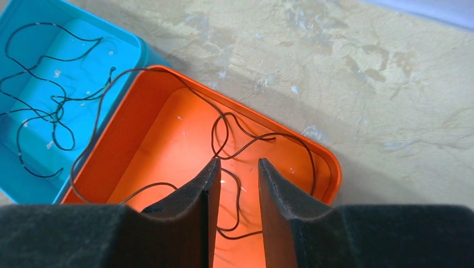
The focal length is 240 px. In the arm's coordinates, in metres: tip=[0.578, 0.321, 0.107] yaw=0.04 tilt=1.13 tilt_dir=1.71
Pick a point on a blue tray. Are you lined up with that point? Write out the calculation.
Blue tray: pixel (121, 52)
Going straight down, the gripper lands at: (257, 173)
Gap right in the picture ≈ -0.157 m
Gap up in the picture ≈ 0.141 m
Picture right, in the arm's axes = (cos(yaw), sin(yaw)) = (cos(0.04), sin(0.04)) = (0.999, 0.040)
Picture up, in the arm's axes = (-sin(yaw), cos(yaw)) = (-0.040, 0.999)
Move = gap right · picture right + gap up · picture up = -0.157 · (0.999, 0.040) + 0.141 · (-0.040, 0.999) = (-0.162, 0.135) m
Target = tip + move = (0.578, 0.321) + (-0.162, 0.135) = (0.416, 0.456) m
Distance to move = √((-0.162)² + 0.135²) = 0.211 m
Lined up (within 0.02 m)? 0.211 ≥ 0.02, so no
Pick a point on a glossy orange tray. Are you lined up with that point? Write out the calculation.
Glossy orange tray: pixel (152, 149)
Going straight down, the gripper lands at: (257, 173)
Gap right in the picture ≈ -0.110 m
Gap up in the picture ≈ 0.025 m
Picture right, in the arm's axes = (cos(yaw), sin(yaw)) = (cos(0.04), sin(0.04)) = (0.999, 0.040)
Picture up, in the arm's axes = (-sin(yaw), cos(yaw)) = (-0.040, 0.999)
Move = gap right · picture right + gap up · picture up = -0.110 · (0.999, 0.040) + 0.025 · (-0.040, 0.999) = (-0.111, 0.021) m
Target = tip + move = (0.578, 0.321) + (-0.111, 0.021) = (0.467, 0.342) m
Distance to move = √((-0.111)² + 0.021²) = 0.113 m
Lined up (within 0.02 m)? 0.113 ≥ 0.02, so no
